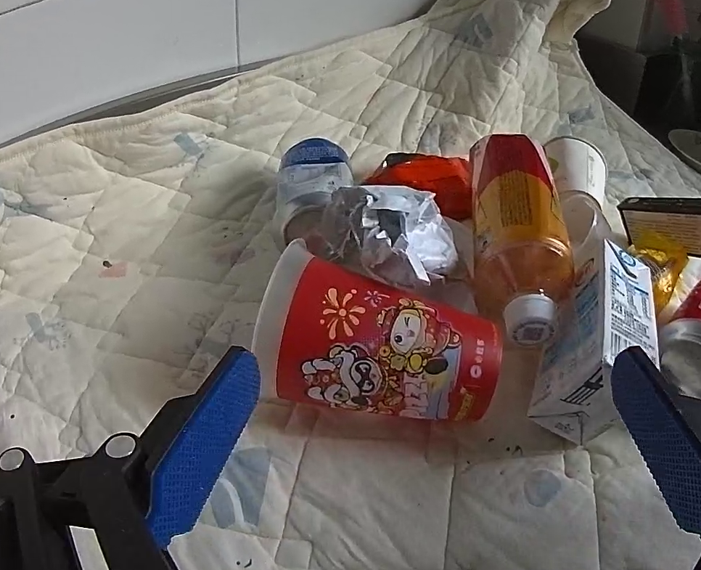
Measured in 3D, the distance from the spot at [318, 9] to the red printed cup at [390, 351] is 380mm.
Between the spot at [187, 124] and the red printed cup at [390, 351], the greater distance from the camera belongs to the spot at [187, 124].
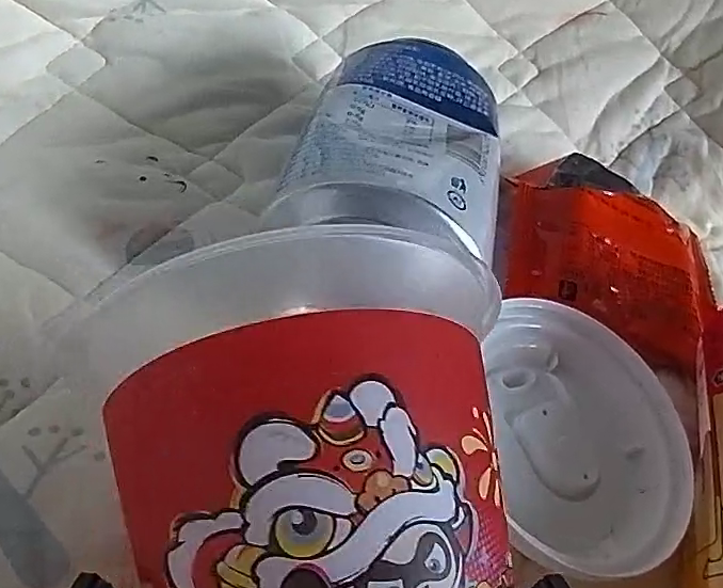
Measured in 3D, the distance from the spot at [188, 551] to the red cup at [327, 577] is 21mm.
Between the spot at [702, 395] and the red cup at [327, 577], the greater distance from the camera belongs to the spot at [702, 395].
